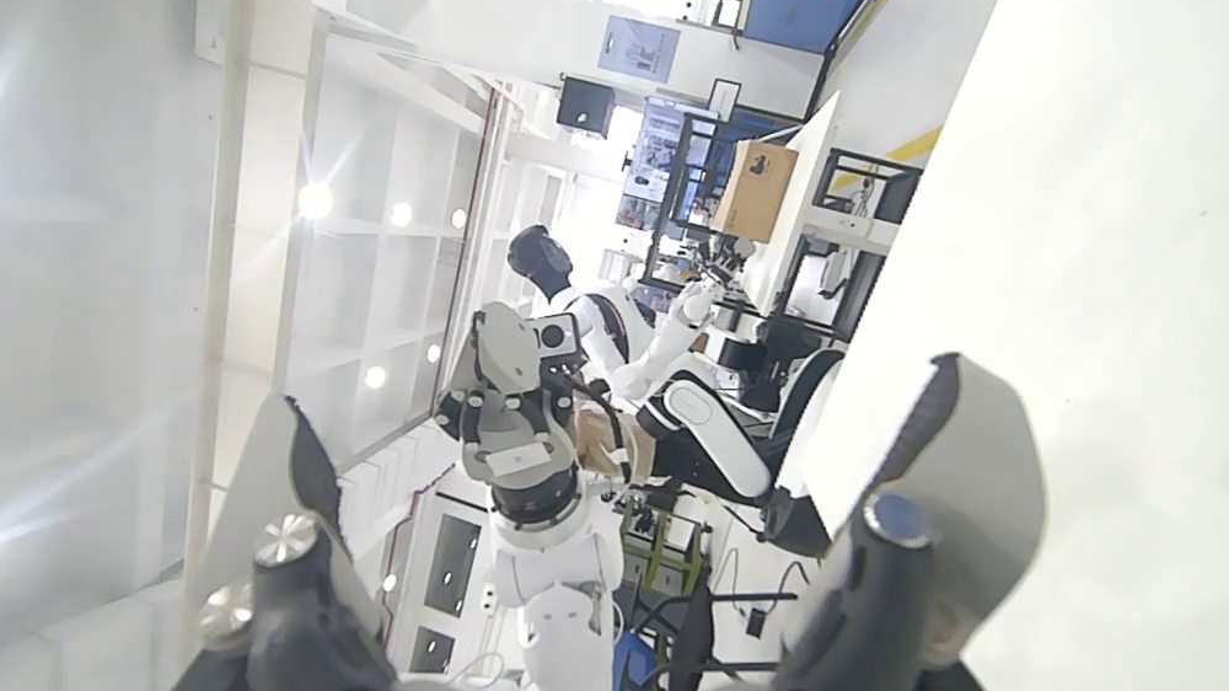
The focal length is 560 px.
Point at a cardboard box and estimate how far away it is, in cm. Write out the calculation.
Location: (763, 167)
Edge pixels: (740, 237), (770, 143)
Apparent span = sqrt((770 - 740)^2 + (237 - 143)^2) = 99 px
Actual span: about 29.1 cm
Distance = focal length * actual span / apparent span = 560 * 29.1 / 99 = 164.6 cm
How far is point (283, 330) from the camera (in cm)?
381.2
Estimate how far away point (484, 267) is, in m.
6.254
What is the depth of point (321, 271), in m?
4.455
